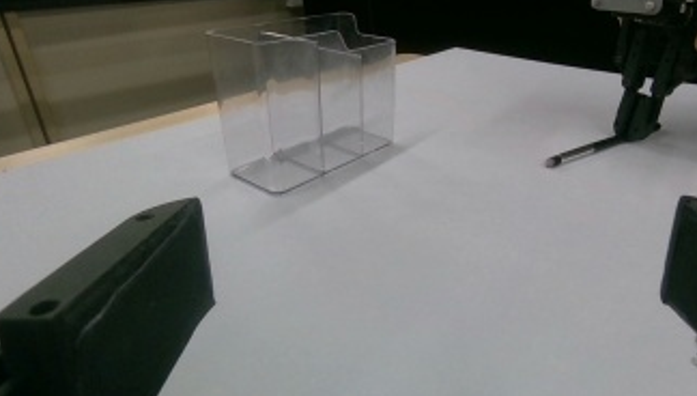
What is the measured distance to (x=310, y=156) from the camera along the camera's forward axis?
12.88 inches

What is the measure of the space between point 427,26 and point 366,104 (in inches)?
52.19

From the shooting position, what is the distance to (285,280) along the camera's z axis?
243 mm

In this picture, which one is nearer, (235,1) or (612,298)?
(612,298)

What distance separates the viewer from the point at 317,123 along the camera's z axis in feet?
1.048

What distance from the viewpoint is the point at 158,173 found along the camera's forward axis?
0.355m

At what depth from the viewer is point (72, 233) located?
28.5cm

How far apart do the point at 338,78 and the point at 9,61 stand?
51.07 inches

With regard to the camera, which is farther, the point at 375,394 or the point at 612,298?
the point at 612,298

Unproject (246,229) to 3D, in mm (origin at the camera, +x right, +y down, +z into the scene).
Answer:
(-60, 18, 284)

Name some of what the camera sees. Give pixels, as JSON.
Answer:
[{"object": "clear box", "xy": [304, 95]}]

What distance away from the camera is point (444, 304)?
0.730 feet

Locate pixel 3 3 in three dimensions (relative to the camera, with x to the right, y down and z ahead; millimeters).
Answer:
(-633, -359, 902)

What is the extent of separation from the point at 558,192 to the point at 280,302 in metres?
0.204

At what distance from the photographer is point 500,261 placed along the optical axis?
0.821ft

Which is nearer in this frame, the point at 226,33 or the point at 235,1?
the point at 226,33

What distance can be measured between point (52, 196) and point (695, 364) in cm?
37.6

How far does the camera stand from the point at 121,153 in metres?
0.388
